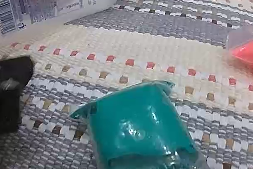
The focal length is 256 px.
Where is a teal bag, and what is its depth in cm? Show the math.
Location: (144, 150)
Opposite edges: (97, 164), (186, 126)
Size in pixels = sqrt((186 - 97)^2 + (164 - 126)^2) = 97 px
Physical size ≈ 3.9 cm
Depth = focal length * physical size / size in pixels = 256 * 3.9 / 97 = 10.3 cm
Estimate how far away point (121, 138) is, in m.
0.099
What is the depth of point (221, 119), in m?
0.133
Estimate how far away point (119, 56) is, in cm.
16.2
